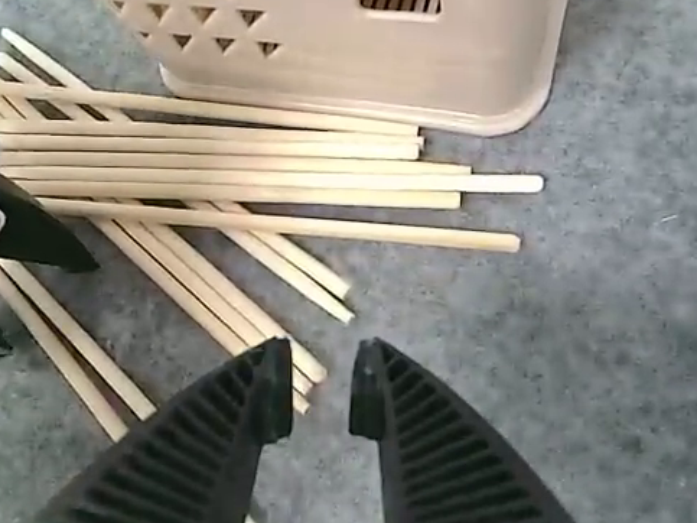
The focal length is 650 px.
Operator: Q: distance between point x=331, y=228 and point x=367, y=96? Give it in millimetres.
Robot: 47 mm
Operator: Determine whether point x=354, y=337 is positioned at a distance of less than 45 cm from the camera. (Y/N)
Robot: Y
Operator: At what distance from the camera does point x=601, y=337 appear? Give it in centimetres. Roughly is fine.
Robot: 19 cm
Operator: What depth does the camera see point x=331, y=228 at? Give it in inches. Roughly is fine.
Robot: 9 in
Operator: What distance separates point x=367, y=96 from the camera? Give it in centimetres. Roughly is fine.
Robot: 22 cm
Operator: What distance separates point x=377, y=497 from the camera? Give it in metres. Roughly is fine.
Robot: 0.19 m
